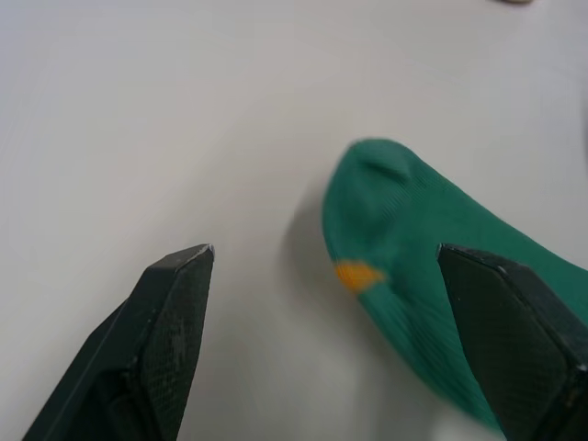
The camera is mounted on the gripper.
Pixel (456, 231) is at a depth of 0.13 metres.
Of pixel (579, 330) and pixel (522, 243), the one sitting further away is pixel (522, 243).
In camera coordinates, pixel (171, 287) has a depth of 0.07 metres.
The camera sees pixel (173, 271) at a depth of 0.07 metres.
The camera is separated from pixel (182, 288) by 0.07 metres.
